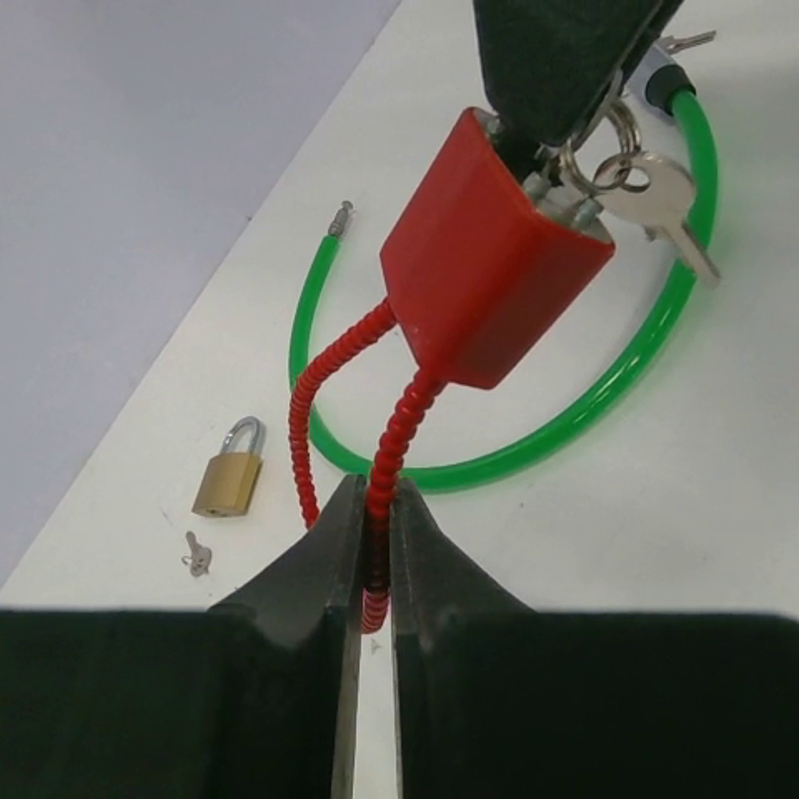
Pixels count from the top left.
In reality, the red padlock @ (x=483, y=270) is 0.028 meters wide.
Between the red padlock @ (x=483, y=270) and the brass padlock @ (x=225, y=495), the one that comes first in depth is the red padlock.
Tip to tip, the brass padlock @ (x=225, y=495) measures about 0.076 meters.
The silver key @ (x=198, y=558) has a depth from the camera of 0.423 meters.
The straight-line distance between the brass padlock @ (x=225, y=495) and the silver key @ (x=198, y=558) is 0.047 meters.
